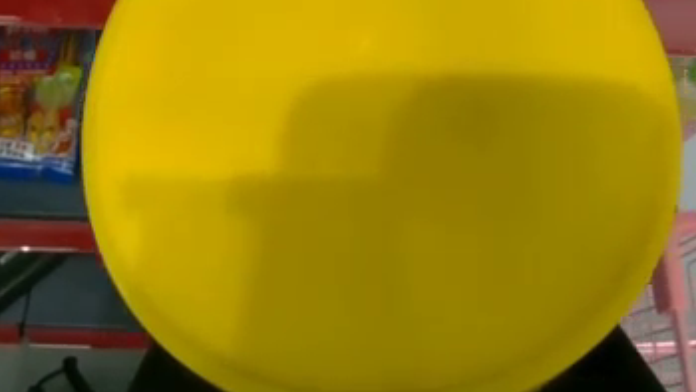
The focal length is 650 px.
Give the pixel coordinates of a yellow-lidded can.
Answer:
[378, 136]

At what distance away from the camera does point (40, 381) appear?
1.084 meters

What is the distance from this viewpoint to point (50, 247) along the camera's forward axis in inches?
28.52

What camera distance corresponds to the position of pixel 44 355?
3.588 ft

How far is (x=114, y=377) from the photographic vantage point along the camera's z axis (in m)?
1.112

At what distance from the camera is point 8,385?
1.076m

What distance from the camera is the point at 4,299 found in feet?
3.405

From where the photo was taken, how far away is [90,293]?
3.520 ft
